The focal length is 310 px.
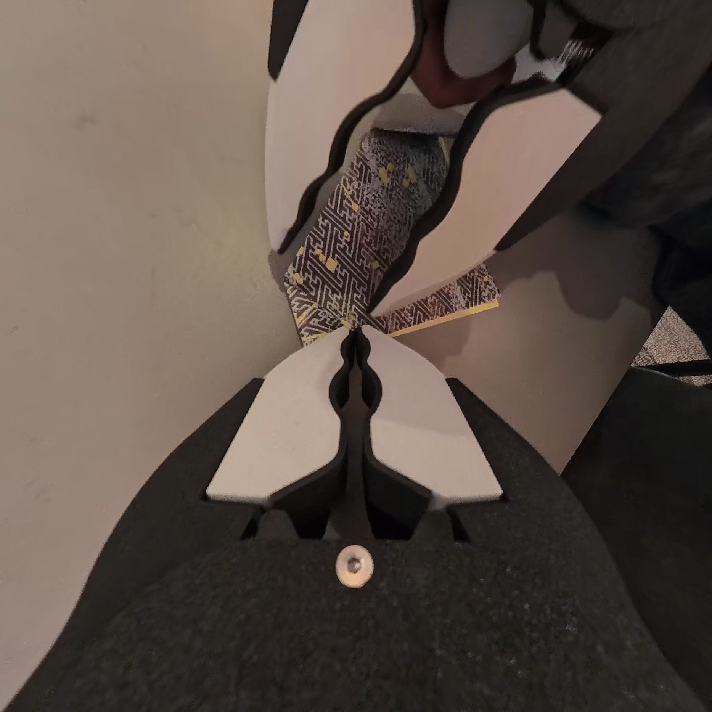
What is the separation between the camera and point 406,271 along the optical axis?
11.4 centimetres

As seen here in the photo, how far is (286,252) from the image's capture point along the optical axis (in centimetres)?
14.6

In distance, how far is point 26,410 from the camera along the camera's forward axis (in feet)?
0.364

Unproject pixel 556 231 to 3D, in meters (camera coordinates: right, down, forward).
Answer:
(0.130, -0.081, 0.197)

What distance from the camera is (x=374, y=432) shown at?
0.253 feet

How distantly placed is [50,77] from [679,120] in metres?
0.259

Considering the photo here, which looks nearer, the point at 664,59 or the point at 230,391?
the point at 664,59

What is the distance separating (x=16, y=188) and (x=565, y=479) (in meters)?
0.291

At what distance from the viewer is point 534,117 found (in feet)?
0.257

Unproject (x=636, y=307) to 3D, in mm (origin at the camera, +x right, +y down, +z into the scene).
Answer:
(195, -34, 211)

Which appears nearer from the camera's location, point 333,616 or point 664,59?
point 333,616

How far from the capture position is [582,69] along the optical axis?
72 mm

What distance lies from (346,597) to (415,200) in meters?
0.176

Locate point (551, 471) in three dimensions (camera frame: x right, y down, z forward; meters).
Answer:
(0.043, 0.025, 0.068)

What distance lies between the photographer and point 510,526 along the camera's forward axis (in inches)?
2.29

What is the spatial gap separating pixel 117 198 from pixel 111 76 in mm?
55

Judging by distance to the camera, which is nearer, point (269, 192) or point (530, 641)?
point (530, 641)

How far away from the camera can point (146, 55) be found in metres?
0.137

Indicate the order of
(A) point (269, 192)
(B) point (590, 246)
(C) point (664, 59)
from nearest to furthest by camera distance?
1. (C) point (664, 59)
2. (A) point (269, 192)
3. (B) point (590, 246)

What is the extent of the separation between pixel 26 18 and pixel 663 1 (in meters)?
0.217

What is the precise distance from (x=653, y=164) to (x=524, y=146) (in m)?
0.117

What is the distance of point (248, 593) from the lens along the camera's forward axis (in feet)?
0.153

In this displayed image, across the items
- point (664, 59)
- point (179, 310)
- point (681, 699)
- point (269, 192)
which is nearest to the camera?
point (681, 699)
